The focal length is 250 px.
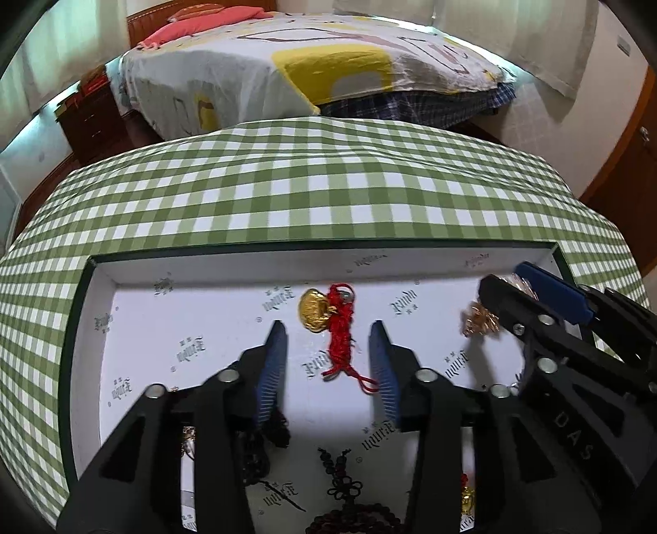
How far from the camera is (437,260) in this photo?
0.454 feet

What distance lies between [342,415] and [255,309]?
74 mm

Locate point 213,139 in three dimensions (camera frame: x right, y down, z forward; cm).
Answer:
(-12.7, -13.8, 23.2)

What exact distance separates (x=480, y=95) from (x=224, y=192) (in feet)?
3.33

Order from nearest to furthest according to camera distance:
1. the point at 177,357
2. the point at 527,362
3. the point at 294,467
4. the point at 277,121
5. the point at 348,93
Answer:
the point at 527,362, the point at 294,467, the point at 177,357, the point at 277,121, the point at 348,93

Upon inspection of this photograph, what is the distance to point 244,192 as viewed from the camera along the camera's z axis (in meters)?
0.18

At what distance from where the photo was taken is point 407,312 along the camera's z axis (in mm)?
139

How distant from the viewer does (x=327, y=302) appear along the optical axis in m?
0.13

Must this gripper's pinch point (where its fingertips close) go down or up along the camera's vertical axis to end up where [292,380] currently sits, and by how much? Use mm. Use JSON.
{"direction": "down", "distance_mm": 23}

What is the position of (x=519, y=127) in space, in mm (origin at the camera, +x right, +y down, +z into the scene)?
(1103, -799, 993)

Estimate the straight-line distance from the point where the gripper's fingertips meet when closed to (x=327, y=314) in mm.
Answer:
10

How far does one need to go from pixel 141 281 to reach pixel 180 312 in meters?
0.04

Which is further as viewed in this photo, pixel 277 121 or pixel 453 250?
pixel 277 121

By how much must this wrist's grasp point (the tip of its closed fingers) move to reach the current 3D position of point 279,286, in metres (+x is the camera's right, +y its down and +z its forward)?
(-0.028, -0.023, 0.012)

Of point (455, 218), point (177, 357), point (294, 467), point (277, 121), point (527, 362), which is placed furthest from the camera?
point (277, 121)

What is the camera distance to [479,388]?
115 mm

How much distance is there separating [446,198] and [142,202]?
0.866 feet

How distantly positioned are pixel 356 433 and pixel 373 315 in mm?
65

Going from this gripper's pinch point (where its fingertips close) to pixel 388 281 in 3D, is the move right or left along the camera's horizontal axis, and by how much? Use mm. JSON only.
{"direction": "right", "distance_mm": 36}

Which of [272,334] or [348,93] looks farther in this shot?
[348,93]

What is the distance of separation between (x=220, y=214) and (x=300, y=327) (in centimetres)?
10.5

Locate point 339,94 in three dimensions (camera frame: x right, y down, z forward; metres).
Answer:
(0.015, -0.247, 0.307)

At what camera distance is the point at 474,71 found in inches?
24.03

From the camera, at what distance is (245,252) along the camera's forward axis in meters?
0.12

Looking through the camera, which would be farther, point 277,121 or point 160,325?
point 277,121

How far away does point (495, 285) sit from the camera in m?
0.11

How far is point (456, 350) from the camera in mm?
128
